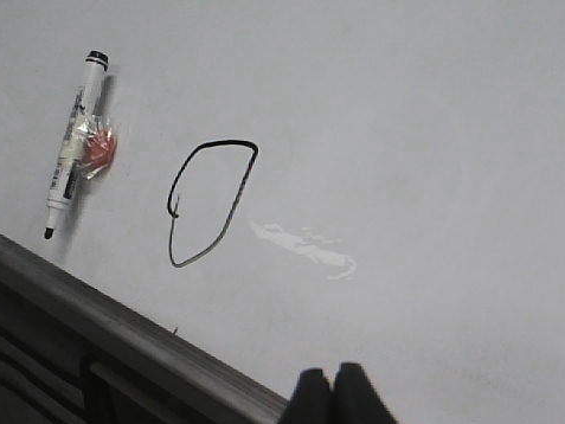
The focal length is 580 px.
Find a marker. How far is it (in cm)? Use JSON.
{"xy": [96, 63], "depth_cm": 41.5}
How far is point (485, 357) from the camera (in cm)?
27.0
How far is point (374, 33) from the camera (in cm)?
33.3
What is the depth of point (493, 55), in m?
0.30
